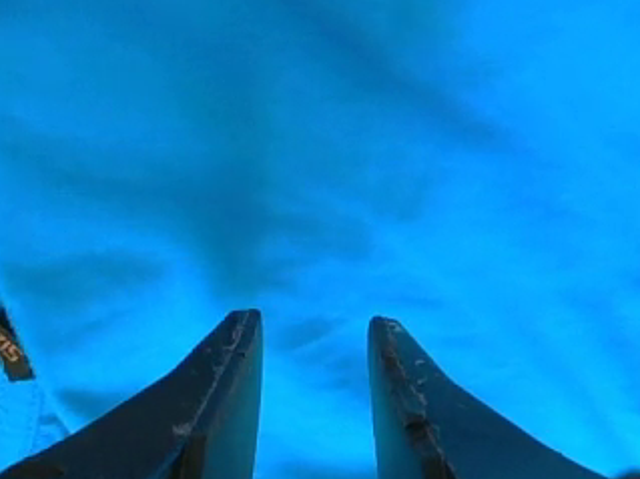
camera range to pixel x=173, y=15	135 millimeters
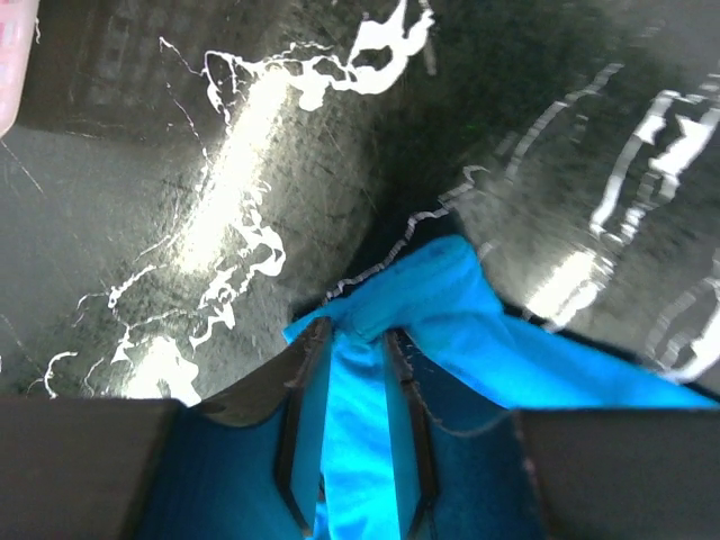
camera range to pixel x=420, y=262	141 millimeters
